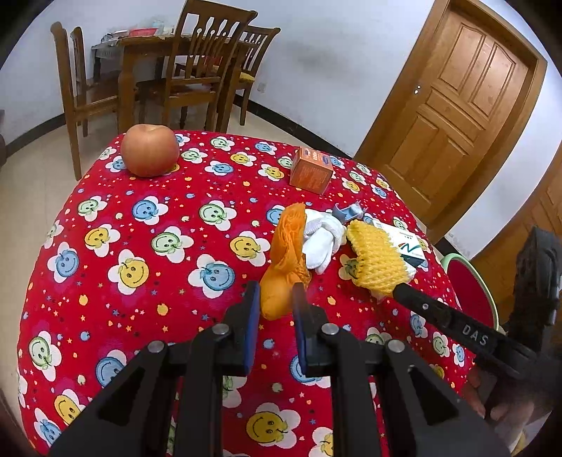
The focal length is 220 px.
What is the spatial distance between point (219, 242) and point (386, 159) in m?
1.839

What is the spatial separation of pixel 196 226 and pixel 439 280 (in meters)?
0.346

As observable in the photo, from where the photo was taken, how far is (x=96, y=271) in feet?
0.432

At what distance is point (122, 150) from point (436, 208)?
6.606 feet

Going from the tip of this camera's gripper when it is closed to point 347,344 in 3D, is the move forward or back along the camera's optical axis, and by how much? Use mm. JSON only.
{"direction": "back", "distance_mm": 63}

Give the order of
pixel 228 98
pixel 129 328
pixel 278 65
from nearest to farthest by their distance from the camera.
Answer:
pixel 129 328, pixel 228 98, pixel 278 65

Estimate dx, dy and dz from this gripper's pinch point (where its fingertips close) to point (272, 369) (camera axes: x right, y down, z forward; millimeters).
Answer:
(-4, 65, 5)

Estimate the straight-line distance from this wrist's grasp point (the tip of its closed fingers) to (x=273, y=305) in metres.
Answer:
0.011

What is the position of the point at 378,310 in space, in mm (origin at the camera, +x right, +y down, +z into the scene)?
(104, 81, 197)

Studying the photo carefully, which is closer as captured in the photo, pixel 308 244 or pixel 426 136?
pixel 308 244

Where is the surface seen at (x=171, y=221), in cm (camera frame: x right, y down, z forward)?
(-10.5, -1.1, 19.2)

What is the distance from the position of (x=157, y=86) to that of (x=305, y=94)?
47.89 inches

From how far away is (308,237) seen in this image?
19.2cm

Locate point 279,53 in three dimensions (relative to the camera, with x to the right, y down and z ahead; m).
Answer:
(0.005, -1.620, 1.459)

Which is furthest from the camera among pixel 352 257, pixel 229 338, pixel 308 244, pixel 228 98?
pixel 228 98

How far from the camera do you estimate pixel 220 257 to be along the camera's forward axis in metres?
0.185

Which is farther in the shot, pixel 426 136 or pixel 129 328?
pixel 426 136

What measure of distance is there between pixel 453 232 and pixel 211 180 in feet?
5.887

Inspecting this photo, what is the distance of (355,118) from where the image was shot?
1.431 metres

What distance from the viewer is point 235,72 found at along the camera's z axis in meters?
1.057

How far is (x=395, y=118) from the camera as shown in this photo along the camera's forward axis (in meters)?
1.376

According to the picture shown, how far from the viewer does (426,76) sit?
103.5 centimetres

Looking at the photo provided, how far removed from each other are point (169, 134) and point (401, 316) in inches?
13.34

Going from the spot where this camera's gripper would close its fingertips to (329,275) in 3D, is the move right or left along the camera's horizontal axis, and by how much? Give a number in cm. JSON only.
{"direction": "right", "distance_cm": 5.1}

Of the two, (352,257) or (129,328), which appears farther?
(352,257)

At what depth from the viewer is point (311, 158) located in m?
0.270

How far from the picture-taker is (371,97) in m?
1.266
